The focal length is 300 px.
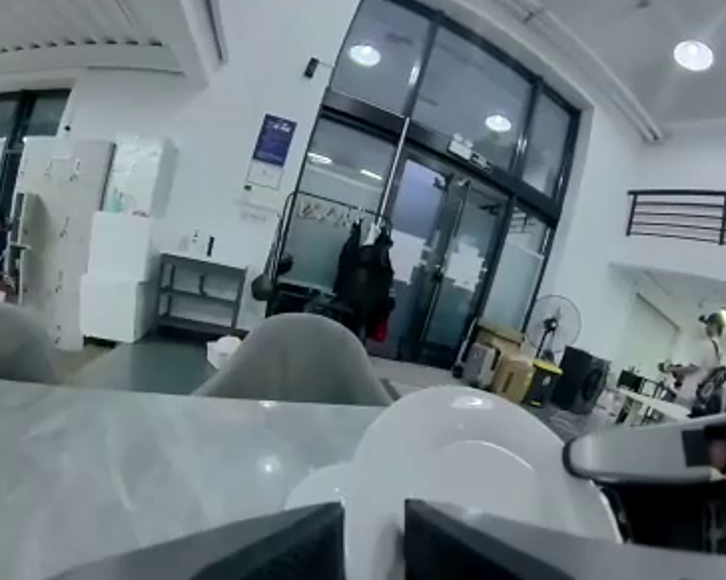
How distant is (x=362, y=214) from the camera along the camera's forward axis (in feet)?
9.972

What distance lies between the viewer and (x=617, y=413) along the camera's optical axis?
361.3 cm

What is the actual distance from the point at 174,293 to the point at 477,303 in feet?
11.355

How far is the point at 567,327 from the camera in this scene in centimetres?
379.0

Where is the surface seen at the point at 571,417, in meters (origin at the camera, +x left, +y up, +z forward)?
(-2.614, -1.480, 3.032)

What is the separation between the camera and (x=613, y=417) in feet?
11.525

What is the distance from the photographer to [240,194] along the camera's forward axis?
8.637ft

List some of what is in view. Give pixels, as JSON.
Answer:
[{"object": "big white plate", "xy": [487, 473]}]

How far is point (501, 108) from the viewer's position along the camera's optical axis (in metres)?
3.732

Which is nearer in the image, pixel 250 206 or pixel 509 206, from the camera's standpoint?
pixel 250 206

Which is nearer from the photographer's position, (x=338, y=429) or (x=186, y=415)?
(x=186, y=415)

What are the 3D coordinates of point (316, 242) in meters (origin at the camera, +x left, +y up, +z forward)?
(0.461, 0.480, 3.013)

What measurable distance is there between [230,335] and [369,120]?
2598mm

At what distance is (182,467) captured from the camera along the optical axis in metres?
0.191

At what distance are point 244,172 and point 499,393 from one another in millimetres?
3476

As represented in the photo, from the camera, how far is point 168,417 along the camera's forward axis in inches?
9.86

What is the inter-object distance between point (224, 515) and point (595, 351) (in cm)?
569.8

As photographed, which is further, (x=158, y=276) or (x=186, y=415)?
(x=158, y=276)
